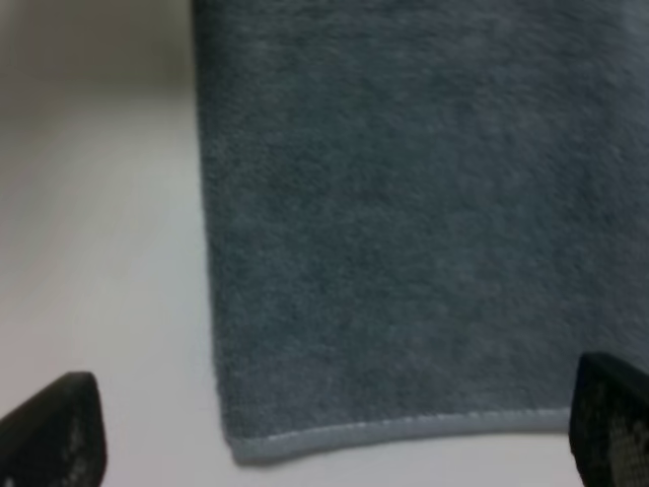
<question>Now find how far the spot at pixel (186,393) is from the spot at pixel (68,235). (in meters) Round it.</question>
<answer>Around 0.07 meters.</answer>
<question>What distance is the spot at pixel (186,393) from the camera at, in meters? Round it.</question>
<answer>Around 0.21 meters.</answer>
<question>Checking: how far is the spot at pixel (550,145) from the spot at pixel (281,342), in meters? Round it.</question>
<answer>Around 0.12 meters.</answer>
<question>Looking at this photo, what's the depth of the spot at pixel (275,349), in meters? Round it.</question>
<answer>Around 0.21 meters.</answer>
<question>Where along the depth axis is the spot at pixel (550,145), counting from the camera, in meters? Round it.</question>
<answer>Around 0.23 meters.</answer>
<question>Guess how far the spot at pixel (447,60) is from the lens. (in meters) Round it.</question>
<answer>Around 0.22 meters.</answer>
